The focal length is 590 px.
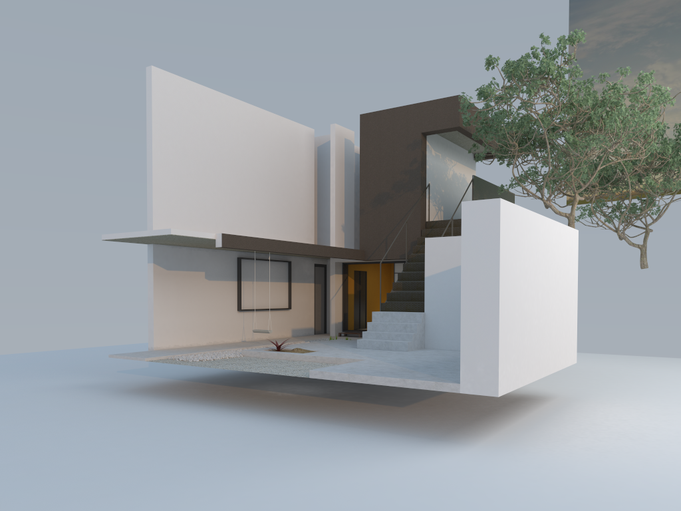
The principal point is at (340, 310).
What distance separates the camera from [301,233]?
53.0 ft

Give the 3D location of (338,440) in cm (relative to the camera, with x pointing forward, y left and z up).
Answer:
(746, 3, -165)

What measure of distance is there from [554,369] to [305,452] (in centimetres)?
445

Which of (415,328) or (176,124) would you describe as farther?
(176,124)

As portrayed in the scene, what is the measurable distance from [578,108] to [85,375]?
12.0 metres

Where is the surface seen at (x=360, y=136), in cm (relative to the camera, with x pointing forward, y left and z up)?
(1517, -52, 450)

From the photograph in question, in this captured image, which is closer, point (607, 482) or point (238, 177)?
point (607, 482)

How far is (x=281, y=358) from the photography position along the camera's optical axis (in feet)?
35.9

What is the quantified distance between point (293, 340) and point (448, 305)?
4.48m

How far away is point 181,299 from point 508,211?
7.83 m

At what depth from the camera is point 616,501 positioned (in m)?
5.30

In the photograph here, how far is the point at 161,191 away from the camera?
12.2 metres

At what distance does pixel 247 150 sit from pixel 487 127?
571 cm

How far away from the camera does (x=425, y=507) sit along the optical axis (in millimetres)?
5146

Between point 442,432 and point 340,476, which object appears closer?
point 340,476

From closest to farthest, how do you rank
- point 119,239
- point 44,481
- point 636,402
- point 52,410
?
point 44,481
point 52,410
point 636,402
point 119,239

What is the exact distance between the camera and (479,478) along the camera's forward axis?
235 inches

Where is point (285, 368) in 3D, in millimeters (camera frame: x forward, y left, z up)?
(9560, 893, -943)

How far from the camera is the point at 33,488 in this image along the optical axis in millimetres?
5636

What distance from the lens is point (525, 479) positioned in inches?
233

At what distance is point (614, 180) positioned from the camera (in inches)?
719

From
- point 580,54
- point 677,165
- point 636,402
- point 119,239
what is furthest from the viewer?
point 580,54

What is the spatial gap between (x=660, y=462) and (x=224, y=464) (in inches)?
190
